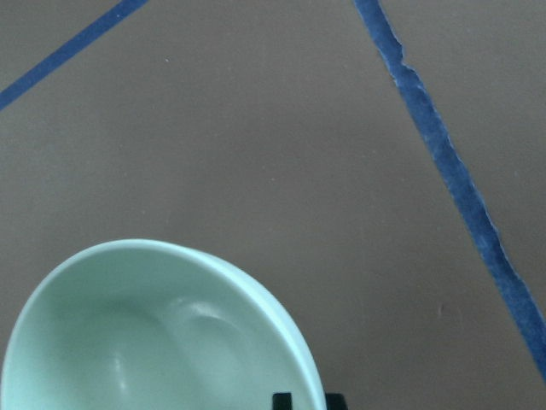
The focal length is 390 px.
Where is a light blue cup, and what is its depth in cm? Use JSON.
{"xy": [141, 324], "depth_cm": 18.6}
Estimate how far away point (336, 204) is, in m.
0.178
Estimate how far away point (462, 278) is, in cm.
16.2
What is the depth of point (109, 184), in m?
0.216
